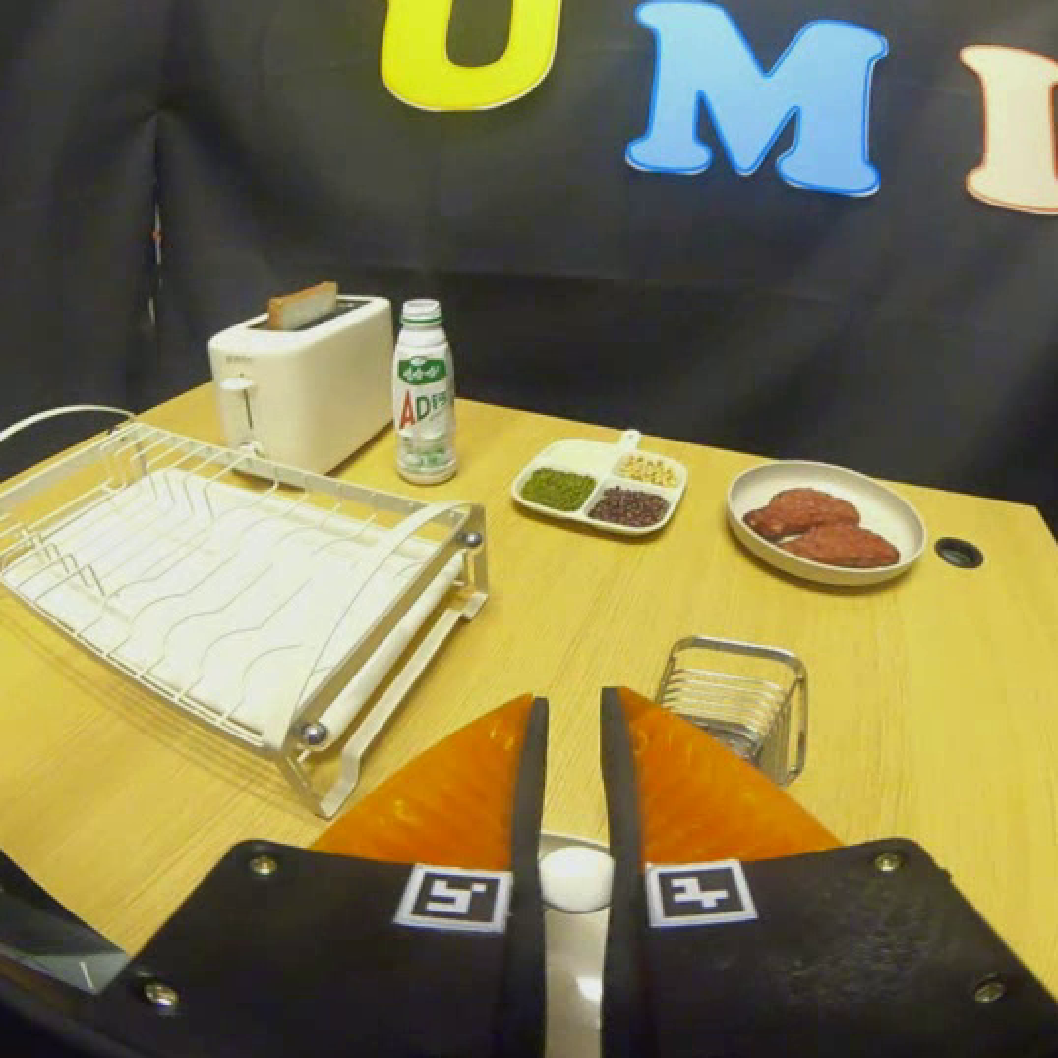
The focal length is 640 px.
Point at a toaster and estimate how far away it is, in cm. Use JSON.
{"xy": [301, 382], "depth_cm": 55.3}
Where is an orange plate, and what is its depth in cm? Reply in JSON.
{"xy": [467, 807], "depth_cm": 9.0}
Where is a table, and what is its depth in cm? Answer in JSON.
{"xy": [978, 736], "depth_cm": 33.9}
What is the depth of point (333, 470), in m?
0.647
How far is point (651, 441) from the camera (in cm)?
81.2
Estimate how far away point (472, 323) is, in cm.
89.9
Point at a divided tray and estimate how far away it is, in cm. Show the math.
Pixel: (600, 486)
Edges: (531, 460), (681, 499)
Size in the image = √((681 - 531)² + (499 - 460)²) = 155 px
Physical size ≈ 16.6 cm
Distance from the camera = focal length · physical size / size in the image = 640 · 16.6 / 155 = 68.5 cm
